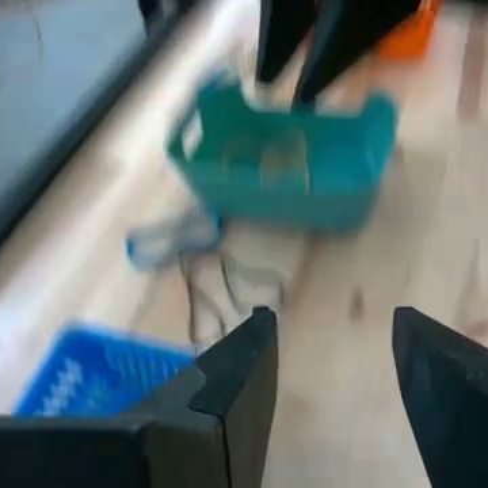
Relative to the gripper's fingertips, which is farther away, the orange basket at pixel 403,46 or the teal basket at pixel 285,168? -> The orange basket
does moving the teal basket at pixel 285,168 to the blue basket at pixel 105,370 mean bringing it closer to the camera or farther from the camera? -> Closer
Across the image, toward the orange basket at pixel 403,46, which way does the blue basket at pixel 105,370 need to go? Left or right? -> Right
